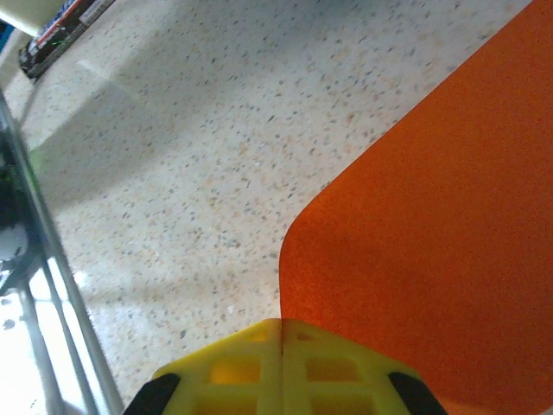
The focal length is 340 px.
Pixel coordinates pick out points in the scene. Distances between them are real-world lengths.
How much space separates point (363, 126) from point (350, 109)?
0.041 ft

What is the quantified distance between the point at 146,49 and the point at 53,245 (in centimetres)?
18.1

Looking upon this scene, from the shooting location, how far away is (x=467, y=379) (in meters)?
0.112

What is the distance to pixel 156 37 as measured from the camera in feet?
0.887

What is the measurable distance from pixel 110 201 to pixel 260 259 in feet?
0.479

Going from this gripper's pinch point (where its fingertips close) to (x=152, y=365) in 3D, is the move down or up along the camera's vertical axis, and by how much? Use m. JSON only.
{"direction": "down", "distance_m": 0.057}

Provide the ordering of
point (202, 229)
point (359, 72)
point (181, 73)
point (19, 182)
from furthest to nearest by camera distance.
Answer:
point (19, 182) → point (181, 73) → point (202, 229) → point (359, 72)

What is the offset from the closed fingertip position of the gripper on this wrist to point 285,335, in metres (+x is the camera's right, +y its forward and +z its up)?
(0.000, -0.014, 0.005)

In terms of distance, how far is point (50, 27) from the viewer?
339 millimetres

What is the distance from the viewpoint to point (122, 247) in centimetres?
23.6

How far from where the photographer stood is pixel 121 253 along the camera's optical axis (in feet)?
0.771

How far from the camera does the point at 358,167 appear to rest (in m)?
0.150

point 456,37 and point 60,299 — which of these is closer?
point 456,37

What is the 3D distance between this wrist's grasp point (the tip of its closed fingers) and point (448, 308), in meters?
0.058

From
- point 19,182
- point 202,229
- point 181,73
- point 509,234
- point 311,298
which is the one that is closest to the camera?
point 509,234

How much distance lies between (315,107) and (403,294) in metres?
0.106

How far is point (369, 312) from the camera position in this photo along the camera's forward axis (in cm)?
12.6

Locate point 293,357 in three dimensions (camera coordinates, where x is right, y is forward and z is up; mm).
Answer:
(3, 69, -30)

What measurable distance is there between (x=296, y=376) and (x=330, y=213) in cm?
9.8

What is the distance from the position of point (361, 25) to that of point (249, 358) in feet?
0.563

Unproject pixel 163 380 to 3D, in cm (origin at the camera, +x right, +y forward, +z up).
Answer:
(-2.1, 6.1, -3.1)

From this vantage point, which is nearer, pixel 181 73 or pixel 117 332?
pixel 117 332

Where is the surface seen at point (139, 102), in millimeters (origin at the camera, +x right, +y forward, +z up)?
(-108, 263, 85)

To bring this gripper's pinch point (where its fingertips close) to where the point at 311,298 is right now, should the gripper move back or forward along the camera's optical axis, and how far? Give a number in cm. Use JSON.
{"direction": "forward", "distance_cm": 5.5}

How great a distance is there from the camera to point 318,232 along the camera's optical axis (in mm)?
155

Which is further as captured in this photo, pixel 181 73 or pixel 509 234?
pixel 181 73

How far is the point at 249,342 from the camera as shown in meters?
0.076
